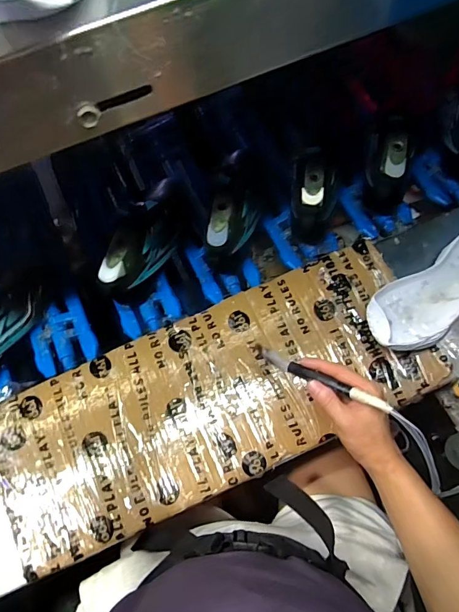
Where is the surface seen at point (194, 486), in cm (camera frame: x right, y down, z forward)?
(-4.5, 23.5, 51.2)

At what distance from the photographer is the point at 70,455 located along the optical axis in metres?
0.531

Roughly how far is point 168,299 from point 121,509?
31.7 centimetres

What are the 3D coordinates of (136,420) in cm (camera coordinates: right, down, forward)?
(-12.6, 15.7, 54.8)

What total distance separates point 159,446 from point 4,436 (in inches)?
8.19

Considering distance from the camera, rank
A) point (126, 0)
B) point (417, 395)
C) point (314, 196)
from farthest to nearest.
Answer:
point (314, 196)
point (417, 395)
point (126, 0)

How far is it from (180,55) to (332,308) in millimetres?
490

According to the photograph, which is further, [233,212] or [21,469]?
[233,212]

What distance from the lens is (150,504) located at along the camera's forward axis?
503 millimetres

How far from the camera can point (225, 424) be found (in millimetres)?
545

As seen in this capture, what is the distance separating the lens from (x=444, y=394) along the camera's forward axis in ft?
1.995

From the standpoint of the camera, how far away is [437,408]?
61.6cm

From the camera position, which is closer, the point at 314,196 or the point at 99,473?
the point at 99,473

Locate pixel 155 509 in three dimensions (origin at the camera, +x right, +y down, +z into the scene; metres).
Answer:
(-0.094, 0.260, 0.501)

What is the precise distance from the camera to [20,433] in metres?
0.545

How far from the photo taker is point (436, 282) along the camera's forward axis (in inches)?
24.03

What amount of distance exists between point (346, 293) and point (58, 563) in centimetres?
52.5

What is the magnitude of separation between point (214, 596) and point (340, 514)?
0.324 metres

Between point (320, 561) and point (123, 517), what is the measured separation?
0.249 meters

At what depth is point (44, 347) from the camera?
0.645 meters

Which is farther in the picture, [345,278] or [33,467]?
[345,278]

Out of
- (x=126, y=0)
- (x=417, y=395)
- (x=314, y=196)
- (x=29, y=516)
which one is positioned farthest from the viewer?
(x=314, y=196)

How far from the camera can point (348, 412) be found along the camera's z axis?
1.511ft
